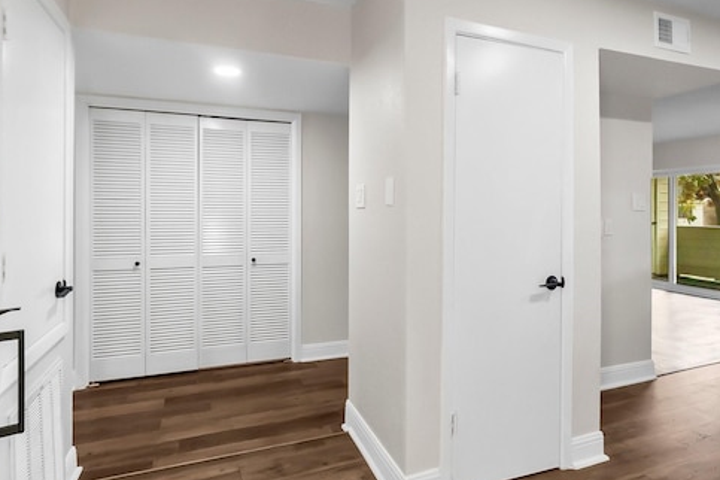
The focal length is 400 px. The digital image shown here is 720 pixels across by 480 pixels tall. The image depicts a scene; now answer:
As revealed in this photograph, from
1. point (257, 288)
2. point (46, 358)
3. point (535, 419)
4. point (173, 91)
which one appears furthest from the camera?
point (257, 288)

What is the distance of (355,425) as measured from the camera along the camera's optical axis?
2.09 m

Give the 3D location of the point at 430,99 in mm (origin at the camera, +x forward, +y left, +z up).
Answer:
(1519, -273, 554)

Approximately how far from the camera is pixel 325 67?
6.82 ft

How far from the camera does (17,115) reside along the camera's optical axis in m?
1.19

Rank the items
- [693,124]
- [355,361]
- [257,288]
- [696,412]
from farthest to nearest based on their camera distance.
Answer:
[693,124] → [257,288] → [355,361] → [696,412]

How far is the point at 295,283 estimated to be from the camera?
3168mm

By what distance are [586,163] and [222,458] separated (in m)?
2.15

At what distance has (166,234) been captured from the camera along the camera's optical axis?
2.86 metres

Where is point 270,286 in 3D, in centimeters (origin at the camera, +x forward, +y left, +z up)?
(315, 70, -35)

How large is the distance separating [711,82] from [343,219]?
2473 mm

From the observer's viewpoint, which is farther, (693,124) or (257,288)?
(693,124)

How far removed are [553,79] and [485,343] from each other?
1.17 metres

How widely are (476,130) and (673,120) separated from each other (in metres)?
3.60

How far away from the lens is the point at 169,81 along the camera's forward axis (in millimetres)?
2339

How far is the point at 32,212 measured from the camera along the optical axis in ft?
4.32

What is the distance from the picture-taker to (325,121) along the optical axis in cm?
313

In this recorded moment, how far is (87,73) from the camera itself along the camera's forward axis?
223 cm

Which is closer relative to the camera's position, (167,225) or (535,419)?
(535,419)

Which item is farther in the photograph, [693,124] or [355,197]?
[693,124]

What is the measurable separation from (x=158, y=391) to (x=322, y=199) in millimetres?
1721

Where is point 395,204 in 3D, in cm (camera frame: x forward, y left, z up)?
(162, -15, 15)

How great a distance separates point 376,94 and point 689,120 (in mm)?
3799
